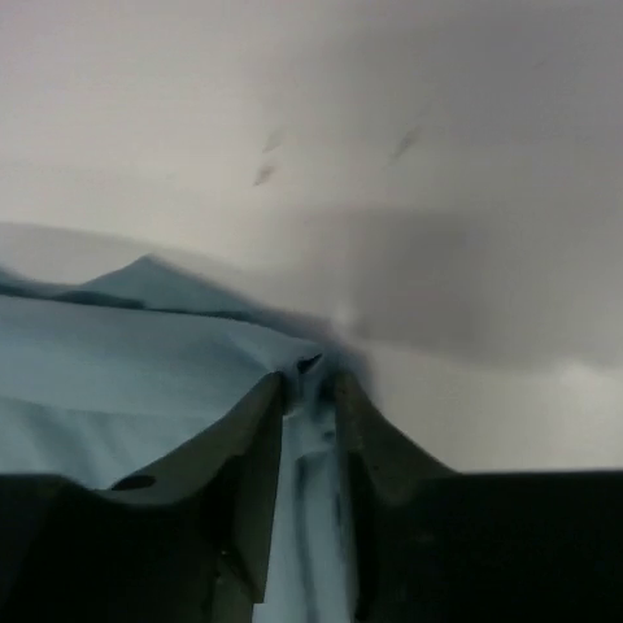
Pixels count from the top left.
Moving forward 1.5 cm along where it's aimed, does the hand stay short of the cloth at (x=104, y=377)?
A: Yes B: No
A
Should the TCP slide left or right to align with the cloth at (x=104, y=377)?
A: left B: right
A
